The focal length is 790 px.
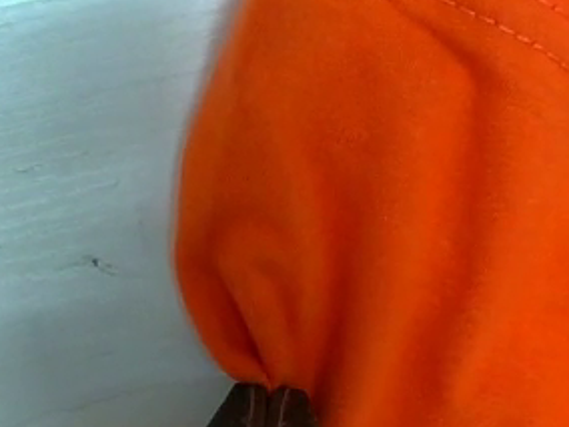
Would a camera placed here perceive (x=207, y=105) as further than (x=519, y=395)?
No

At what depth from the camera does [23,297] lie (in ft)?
0.430

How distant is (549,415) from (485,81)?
0.069 meters

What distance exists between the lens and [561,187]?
0.144 meters

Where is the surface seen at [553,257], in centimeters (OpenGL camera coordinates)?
(5.1, -0.8, -14.8)

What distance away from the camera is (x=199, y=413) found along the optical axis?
0.470 ft

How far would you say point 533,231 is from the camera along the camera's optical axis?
0.145 m

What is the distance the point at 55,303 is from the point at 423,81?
0.237 feet

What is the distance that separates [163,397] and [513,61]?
0.085 metres

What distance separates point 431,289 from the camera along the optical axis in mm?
143

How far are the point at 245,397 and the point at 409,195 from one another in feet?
0.148

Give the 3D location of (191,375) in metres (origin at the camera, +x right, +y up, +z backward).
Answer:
(-0.017, -0.030, -0.141)

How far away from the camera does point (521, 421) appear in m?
0.154

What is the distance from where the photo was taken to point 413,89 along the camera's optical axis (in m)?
0.135

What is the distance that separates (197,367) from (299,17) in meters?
0.062

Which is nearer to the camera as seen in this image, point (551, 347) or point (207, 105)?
point (207, 105)

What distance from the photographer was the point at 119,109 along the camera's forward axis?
12.7 cm

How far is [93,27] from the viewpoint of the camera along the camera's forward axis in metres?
0.123

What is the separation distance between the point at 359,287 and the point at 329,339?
0.011 m

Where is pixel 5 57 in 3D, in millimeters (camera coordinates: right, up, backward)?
(-42, 23, -121)
